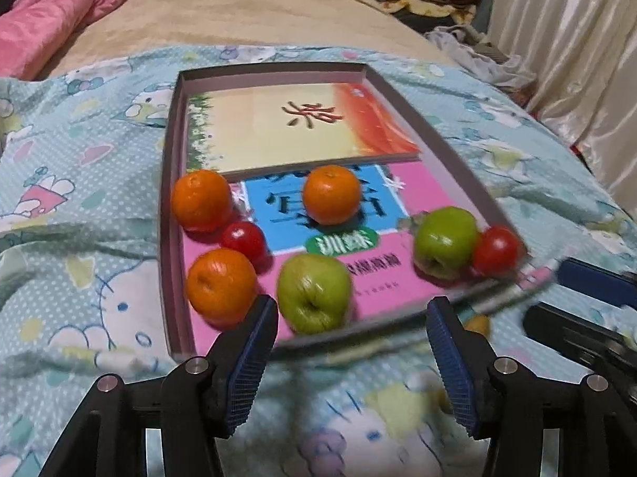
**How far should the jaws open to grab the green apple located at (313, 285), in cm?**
3.5 centimetres

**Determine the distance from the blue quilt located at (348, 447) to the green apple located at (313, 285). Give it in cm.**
8.7 centimetres

